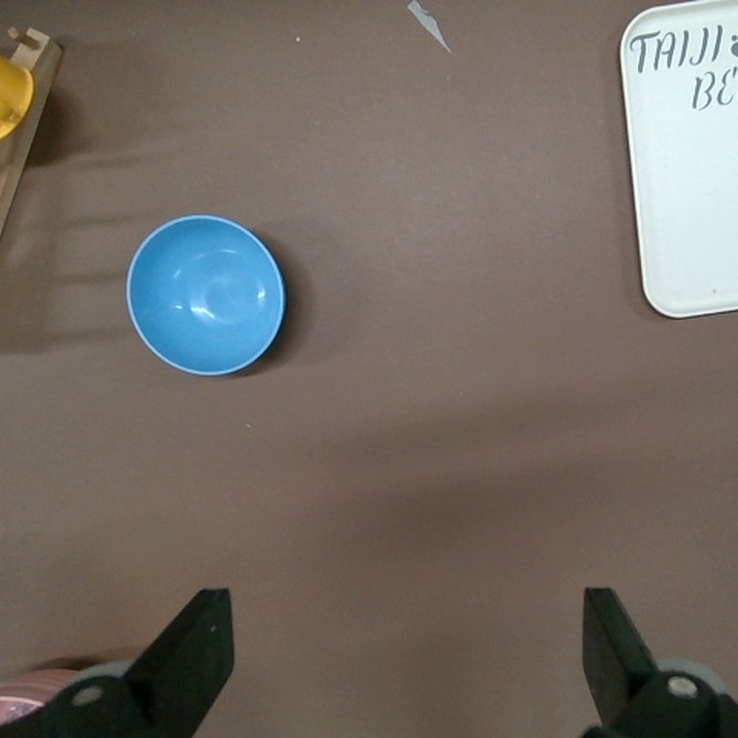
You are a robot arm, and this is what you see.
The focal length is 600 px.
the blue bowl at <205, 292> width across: 13.7 cm
